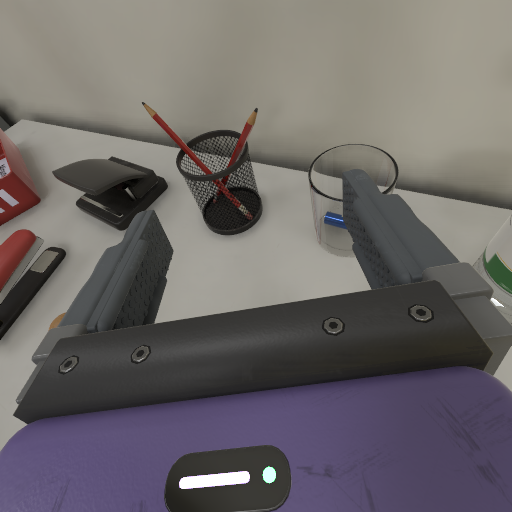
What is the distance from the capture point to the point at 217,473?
4.3 cm

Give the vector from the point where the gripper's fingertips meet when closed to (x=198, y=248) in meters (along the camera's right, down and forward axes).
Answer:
(-0.071, 0.012, 0.219)

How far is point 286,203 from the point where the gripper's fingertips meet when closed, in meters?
0.244

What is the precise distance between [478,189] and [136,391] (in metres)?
0.414

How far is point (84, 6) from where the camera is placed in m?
0.398

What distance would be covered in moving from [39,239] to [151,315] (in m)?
0.356

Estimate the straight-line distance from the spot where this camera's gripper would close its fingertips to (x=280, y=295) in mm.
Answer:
174

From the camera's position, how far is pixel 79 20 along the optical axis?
1.383ft

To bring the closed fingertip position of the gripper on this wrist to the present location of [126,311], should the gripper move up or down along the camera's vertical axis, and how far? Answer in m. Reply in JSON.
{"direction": "down", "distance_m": 0.042}

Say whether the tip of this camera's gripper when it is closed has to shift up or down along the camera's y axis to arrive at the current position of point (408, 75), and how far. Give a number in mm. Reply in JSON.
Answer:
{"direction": "up", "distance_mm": 155}

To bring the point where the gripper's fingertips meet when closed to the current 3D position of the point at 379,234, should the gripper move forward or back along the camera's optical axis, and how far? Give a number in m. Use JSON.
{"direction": "back", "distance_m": 0.054}

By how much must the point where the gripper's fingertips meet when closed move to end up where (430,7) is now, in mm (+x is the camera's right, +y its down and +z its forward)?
(147, -183, 86)

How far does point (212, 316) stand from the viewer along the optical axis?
0.070 m

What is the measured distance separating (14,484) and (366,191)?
129 mm

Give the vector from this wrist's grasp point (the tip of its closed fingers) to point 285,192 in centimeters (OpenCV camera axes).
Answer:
(4.4, -6.6, 24.7)

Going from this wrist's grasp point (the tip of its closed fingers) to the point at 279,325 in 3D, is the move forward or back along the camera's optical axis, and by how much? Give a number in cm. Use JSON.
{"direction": "back", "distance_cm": 8.8}

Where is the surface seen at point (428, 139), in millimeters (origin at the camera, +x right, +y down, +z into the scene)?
(192, -130, 321)

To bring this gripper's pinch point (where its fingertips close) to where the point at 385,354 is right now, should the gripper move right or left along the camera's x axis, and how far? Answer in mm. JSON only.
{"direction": "right", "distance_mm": 27}

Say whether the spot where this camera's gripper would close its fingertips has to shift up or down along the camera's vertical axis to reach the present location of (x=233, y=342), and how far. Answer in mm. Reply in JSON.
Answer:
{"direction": "down", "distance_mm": 41}

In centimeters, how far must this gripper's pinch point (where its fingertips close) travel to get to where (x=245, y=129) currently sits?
15.4
